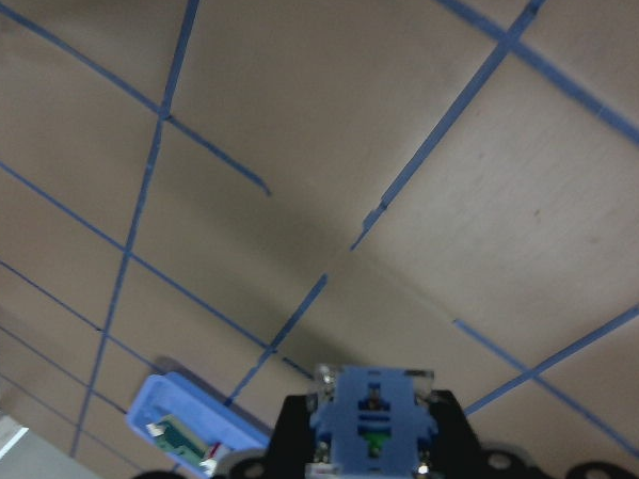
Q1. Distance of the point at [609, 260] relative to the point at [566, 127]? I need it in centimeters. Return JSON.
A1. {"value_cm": 13.1}

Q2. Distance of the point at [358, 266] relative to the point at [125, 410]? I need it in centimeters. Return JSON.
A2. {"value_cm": 72.5}

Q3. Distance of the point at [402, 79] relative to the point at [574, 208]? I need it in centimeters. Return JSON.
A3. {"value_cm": 17.8}

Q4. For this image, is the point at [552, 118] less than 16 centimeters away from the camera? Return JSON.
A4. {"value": false}

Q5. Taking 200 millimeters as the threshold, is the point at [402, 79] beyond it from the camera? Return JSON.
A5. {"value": true}

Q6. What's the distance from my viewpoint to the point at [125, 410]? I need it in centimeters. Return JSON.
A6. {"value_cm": 101.8}

